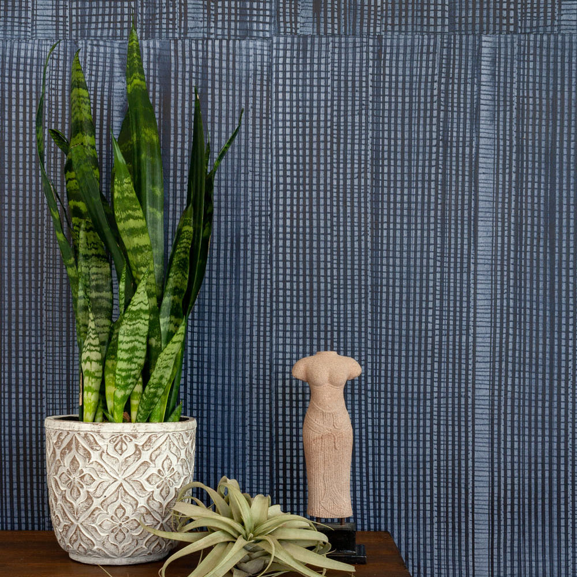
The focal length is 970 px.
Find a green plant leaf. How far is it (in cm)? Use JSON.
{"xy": [146, 153], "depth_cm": 136.3}
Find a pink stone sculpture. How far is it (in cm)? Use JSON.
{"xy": [327, 433], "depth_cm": 132.4}
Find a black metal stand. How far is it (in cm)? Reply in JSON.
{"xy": [344, 543], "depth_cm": 132.0}
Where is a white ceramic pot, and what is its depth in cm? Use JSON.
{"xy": [116, 485], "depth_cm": 128.5}
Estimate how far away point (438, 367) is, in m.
1.552
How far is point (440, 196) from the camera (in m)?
1.567
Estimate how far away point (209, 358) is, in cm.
154.6
